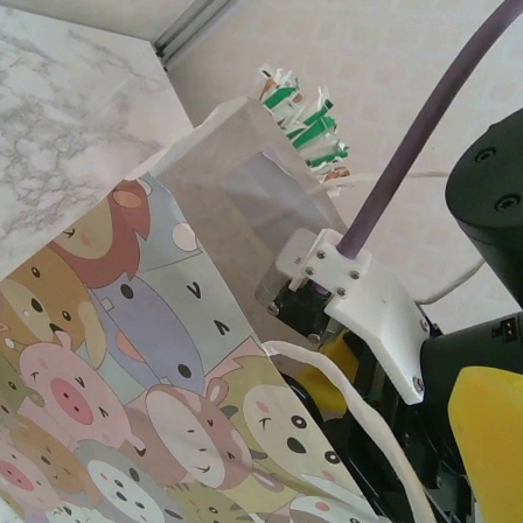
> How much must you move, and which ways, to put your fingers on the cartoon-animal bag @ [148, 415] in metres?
left 0.032 m, down 0.086 m, forward 0.064 m
